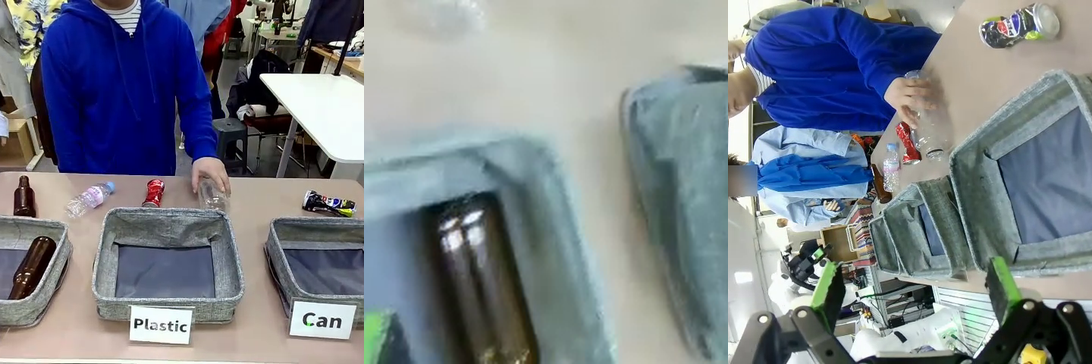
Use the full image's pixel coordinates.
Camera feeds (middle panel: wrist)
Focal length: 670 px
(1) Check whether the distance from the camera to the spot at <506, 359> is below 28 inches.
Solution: Yes.
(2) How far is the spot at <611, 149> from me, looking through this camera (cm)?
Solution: 49.0
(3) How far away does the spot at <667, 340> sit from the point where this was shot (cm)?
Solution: 49.4
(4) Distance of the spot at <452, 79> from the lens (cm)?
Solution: 44.6
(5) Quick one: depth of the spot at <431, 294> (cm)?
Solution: 42.1
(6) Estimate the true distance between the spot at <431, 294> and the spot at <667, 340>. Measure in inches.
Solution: 7.3
